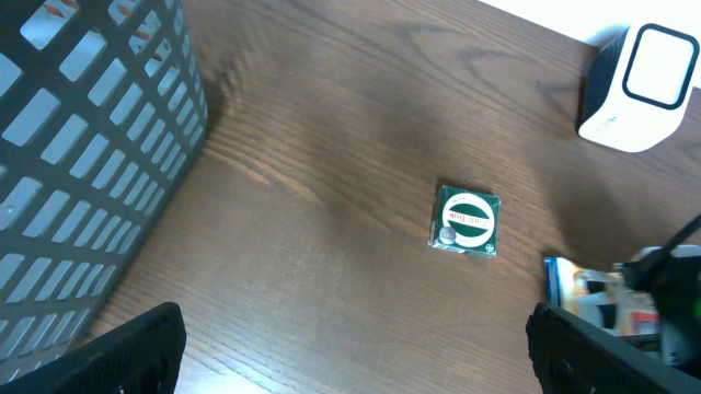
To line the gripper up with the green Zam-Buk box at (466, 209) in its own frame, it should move 0.117 meters to the right and 0.100 meters down.
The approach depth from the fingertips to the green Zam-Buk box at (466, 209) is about 0.254 meters.
